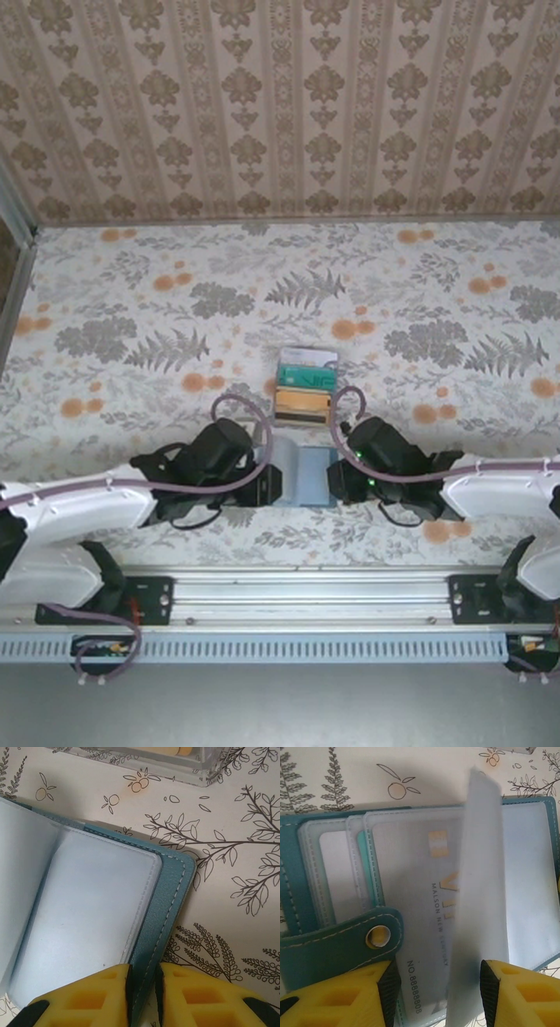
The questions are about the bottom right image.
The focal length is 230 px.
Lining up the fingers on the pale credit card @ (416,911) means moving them 1cm to the left and 2cm up.
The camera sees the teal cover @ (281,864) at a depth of 8cm.
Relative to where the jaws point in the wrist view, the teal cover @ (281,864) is 4cm up.
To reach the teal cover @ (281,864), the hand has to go left.
